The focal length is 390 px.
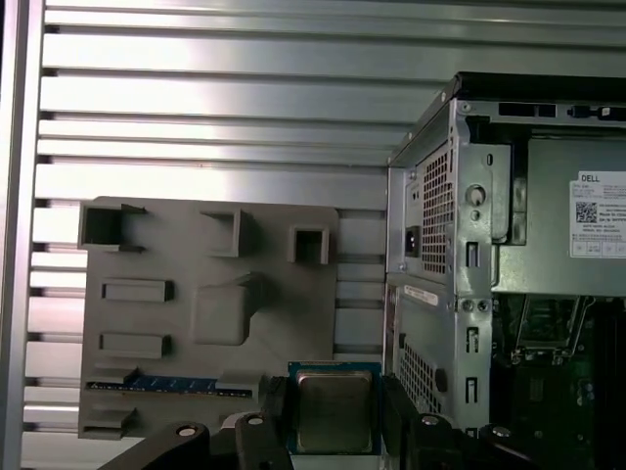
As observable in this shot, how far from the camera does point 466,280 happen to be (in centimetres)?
17.2

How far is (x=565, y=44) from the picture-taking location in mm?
353

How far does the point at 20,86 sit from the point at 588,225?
1.489 feet

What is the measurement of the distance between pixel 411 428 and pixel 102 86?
0.378m

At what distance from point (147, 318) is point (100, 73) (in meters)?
0.226

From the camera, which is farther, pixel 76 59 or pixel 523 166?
pixel 76 59

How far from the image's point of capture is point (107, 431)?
311mm

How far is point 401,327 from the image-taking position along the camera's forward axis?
0.893 ft

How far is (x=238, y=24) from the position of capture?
350 mm

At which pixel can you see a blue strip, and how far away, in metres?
(172, 384), 0.321 metres

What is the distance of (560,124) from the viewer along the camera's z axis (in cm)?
17.9

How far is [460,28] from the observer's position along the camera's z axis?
352 millimetres

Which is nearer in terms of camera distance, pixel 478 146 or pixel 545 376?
pixel 478 146

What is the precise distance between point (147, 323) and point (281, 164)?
0.182m

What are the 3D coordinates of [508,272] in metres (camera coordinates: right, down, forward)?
(0.095, 0.016, 0.187)

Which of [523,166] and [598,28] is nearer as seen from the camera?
[523,166]

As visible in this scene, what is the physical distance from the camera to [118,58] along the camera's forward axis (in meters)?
0.349

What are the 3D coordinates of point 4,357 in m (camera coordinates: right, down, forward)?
(-0.276, 0.105, 0.341)
